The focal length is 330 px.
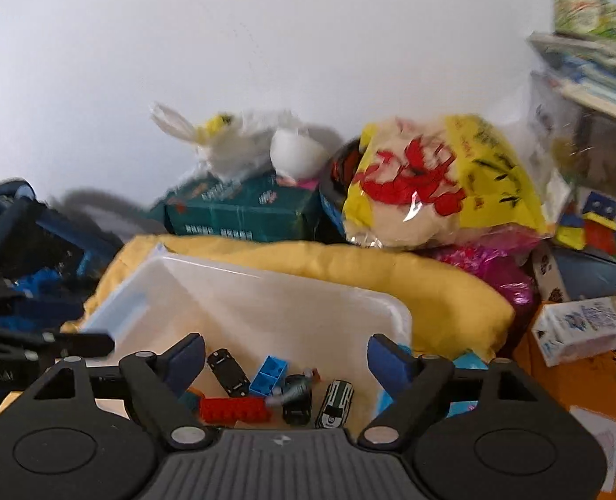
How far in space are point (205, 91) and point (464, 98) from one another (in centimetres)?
47.2

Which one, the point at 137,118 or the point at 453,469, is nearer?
the point at 453,469

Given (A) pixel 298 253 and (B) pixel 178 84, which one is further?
(B) pixel 178 84

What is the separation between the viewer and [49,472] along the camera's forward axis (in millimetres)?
32

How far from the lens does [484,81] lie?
436 mm

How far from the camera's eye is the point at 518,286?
0.315 metres

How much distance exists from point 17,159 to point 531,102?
1378mm

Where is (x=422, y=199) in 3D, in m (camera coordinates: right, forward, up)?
(0.115, 0.313, 0.051)

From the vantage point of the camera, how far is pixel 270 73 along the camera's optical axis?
0.520 m

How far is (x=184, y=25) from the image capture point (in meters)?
0.477

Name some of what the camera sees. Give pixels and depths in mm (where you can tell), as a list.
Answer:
- black toy car (228,373): 312 mm
- dark blue bag (27,240): 506 mm
- blue brick (269,374): 306 mm
- translucent white bin (397,315): 232 mm
- small white carton (578,324)
- red brick (234,409): 278 mm

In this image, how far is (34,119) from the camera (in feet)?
2.138

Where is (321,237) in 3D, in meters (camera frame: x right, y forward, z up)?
(0.019, 0.483, 0.019)

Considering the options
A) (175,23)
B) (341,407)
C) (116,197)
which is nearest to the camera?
(341,407)

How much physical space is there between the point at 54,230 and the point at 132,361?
0.713 m

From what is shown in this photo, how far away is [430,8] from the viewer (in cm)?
38.8

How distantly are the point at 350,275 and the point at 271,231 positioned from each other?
0.153 m

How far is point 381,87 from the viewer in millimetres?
495
